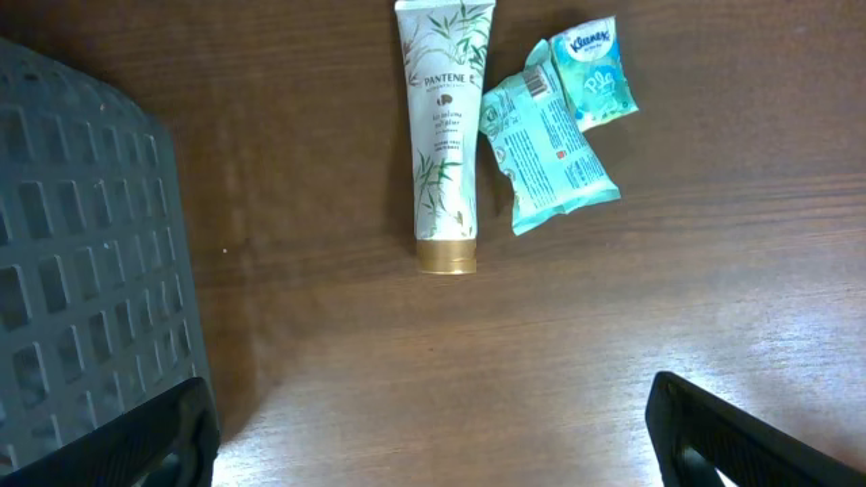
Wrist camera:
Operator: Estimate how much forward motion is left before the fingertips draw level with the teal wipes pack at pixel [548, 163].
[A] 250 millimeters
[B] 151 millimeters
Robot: [A]
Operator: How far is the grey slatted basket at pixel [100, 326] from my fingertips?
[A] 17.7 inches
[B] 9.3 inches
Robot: [B]
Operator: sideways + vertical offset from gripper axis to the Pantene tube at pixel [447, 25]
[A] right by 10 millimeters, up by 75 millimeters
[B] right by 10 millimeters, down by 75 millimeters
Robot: [A]
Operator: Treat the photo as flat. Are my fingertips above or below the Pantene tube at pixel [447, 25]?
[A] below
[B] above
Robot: [A]
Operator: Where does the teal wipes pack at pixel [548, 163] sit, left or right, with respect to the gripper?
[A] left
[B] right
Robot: [B]
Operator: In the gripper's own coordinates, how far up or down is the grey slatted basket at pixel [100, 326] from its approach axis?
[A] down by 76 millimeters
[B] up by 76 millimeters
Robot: [A]
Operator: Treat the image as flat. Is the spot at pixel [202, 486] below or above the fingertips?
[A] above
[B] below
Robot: [B]
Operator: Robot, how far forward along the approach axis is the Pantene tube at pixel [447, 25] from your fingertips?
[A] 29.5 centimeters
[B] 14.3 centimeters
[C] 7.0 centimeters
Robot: [A]
